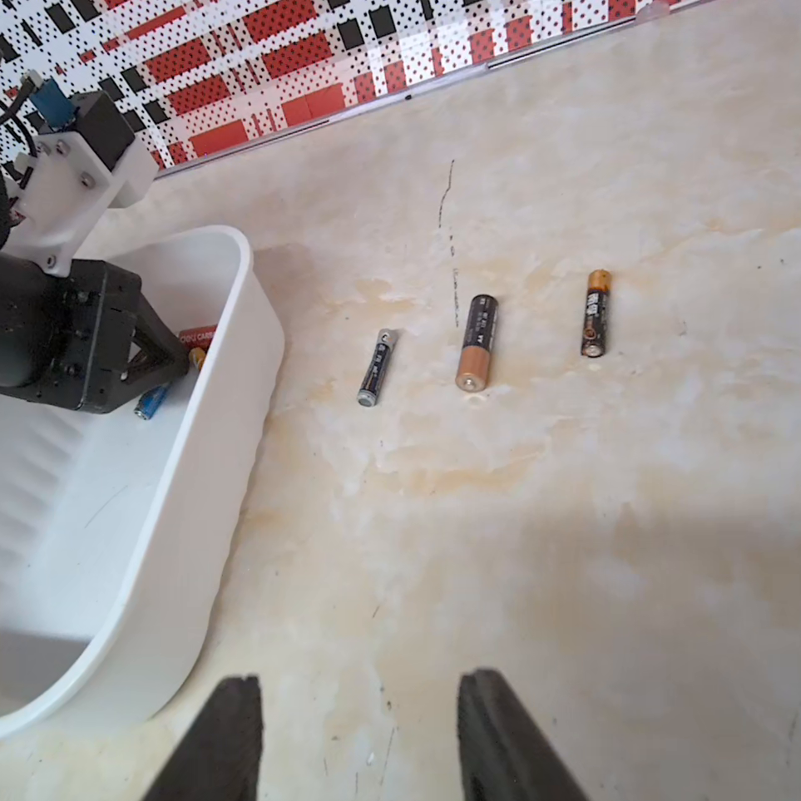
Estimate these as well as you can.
Question: Where do I need to move, side to side and up and down, to be pointing at the black-and-gold battery at pixel 599,288?
[a] left by 11.6 cm, up by 1.4 cm [b] right by 11.6 cm, up by 1.4 cm
Answer: b

Question: how far in front of the tool tip is the black-and-gold battery at pixel 599,288, along the approach
[a] 19.9 cm [b] 12.9 cm
Answer: a

Question: How far off are the gripper fingertips from the shallow white plastic storage box at pixel 33,600?
[a] 17.5 cm [b] 27.0 cm [c] 41.6 cm
Answer: b

